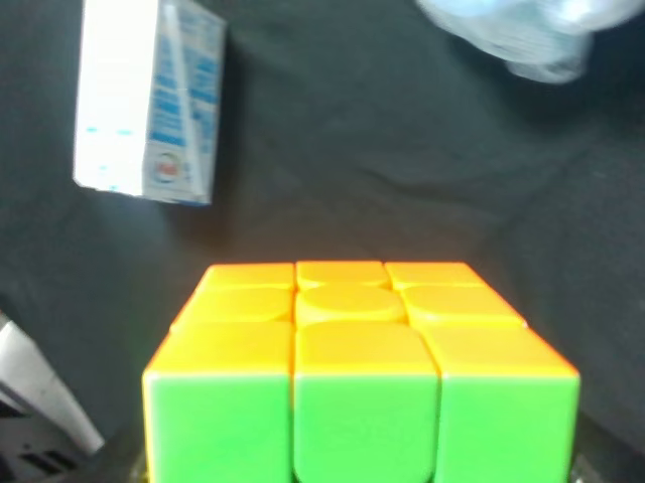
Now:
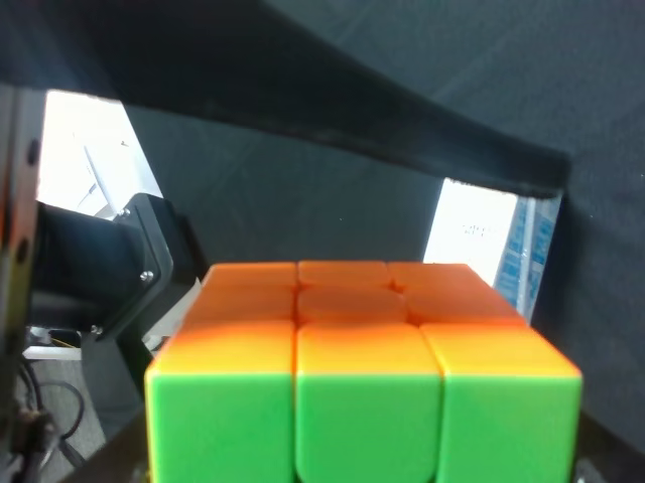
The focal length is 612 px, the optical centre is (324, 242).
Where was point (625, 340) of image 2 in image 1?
[290, 166]
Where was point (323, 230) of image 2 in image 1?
[12, 100]
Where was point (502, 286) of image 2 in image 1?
[163, 123]
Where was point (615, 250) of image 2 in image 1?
[276, 82]
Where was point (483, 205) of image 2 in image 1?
[129, 40]
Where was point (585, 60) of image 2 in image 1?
out of view
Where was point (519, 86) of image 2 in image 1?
out of view
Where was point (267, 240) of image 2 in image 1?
out of view
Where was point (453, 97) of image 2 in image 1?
out of view
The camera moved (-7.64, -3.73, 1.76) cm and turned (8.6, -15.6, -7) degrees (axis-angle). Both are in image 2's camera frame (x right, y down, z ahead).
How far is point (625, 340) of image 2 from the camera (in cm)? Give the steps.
In image 1: (290, 166)
Lens distortion: small
Corrected for the turn = (290, 166) rotated by (-8.6, 15.6, 7) degrees = (462, 265)
Parallax in x = 462 - 625 = -163 px
Pixels from centre = 462 - 324 = 138 px
Depth = (focal length * move right - pixels from centre * move ahead) / parallax = (612 * (-7.64) - 138 * 1.76) / (-163) = (-4675.68 - 242.88) / (-163) = -4918.56 / (-163) = 30.2 cm
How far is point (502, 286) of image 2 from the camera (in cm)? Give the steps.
In image 1: (163, 123)
Lens distortion: small
Corrected for the turn = (163, 123) rotated by (-8.6, 15.6, 7) degrees = (344, 211)
Parallax in x = 344 - 502 = -158 px
Pixels from centre = 344 - 324 = 20 px
Depth = (focal length * move right - pixels from centre * move ahead) / parallax = (612 * (-7.64) - 20 * 1.76) / (-158) = (-4675.68 - 35.2) / (-158) = -4710.88 / (-158) = 29.8 cm
